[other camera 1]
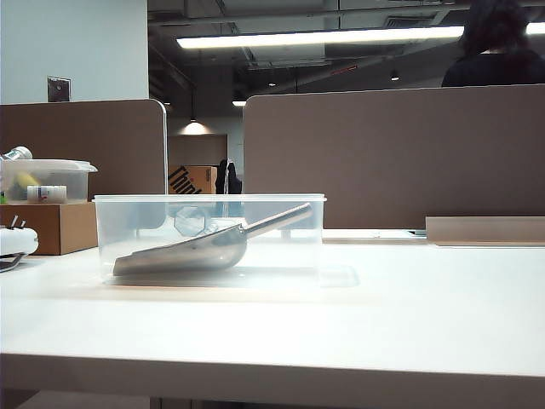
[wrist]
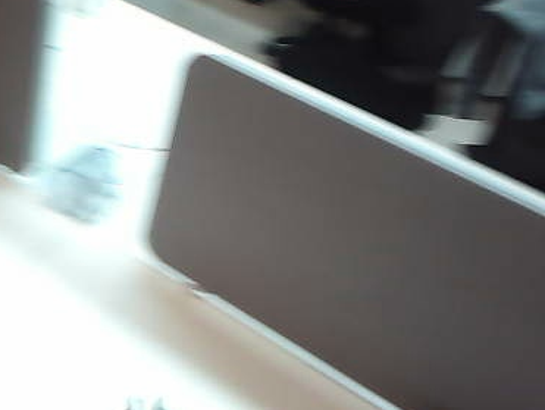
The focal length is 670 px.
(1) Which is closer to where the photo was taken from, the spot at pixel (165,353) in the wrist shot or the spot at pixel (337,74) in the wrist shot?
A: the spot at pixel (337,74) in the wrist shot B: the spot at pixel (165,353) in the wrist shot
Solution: B
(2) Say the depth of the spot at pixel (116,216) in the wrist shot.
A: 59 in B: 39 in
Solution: B
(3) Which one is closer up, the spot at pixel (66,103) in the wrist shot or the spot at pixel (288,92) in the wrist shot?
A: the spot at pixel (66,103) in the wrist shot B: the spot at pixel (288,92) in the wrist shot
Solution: B
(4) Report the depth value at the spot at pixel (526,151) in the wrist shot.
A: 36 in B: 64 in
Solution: B
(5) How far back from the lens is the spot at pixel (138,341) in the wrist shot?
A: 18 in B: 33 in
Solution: B
